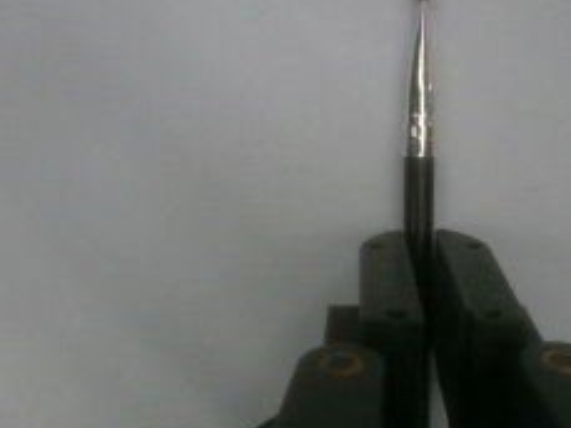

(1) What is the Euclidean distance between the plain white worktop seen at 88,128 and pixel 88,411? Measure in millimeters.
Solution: 61 millimeters
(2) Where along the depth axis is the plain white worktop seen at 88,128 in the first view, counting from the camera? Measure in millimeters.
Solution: 122 millimeters
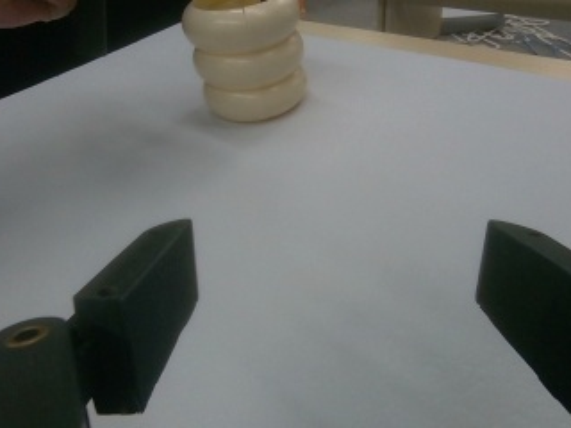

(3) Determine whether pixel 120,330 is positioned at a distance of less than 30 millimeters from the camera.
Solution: nope
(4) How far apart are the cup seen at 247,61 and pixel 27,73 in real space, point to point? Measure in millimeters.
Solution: 379 millimeters
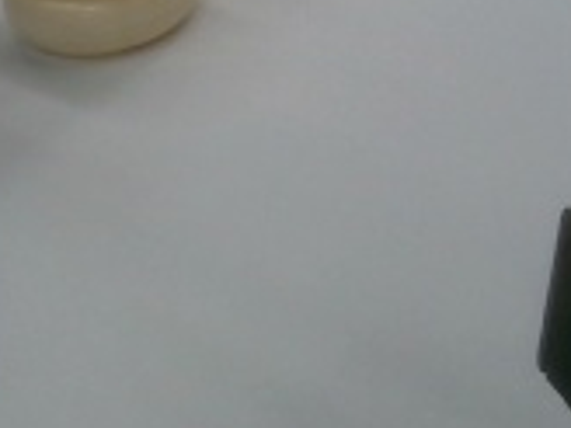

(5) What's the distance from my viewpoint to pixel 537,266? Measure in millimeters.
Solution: 261 millimeters
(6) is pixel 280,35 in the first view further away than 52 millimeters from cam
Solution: yep
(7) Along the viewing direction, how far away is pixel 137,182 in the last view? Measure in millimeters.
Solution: 297 millimeters
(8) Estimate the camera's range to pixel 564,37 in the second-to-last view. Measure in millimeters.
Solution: 1903 millimeters
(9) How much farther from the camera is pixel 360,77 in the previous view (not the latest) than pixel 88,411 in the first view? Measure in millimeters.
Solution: 292 millimeters
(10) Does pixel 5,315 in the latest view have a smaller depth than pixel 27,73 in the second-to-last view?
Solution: yep
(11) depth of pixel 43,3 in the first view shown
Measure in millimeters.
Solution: 124 millimeters
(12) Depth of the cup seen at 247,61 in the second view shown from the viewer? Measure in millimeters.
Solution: 328 millimeters
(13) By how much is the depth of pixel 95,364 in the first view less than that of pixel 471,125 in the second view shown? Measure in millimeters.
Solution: 204 millimeters
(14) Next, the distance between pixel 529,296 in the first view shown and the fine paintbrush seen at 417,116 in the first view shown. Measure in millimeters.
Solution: 44 millimeters
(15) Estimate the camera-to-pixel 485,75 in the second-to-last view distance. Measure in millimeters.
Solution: 385 millimeters
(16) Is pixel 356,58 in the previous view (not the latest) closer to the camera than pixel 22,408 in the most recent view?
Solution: nope
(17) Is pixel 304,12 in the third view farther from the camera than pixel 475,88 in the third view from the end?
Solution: yep
